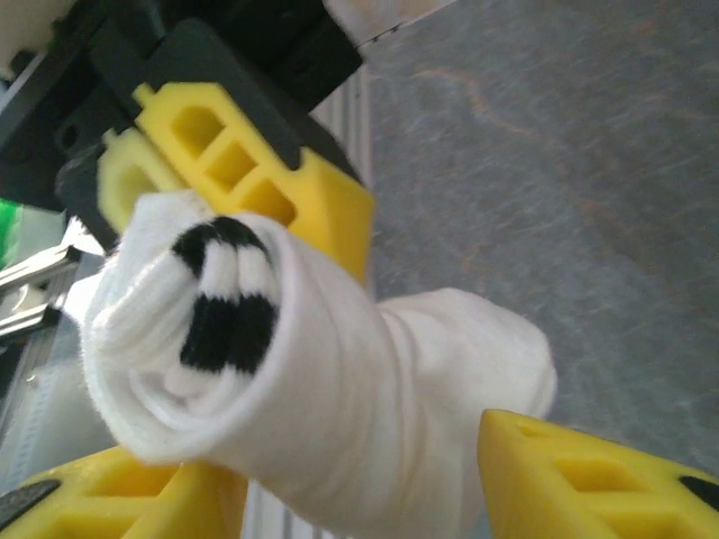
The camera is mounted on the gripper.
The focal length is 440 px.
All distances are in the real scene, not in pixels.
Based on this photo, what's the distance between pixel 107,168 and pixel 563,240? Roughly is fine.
32 centimeters
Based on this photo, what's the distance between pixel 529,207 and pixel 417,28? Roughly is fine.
31 centimeters
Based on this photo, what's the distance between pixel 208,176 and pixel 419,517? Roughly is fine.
8 centimeters
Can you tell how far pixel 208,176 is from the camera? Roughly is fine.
9 centimeters
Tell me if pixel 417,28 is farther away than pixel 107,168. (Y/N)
Y
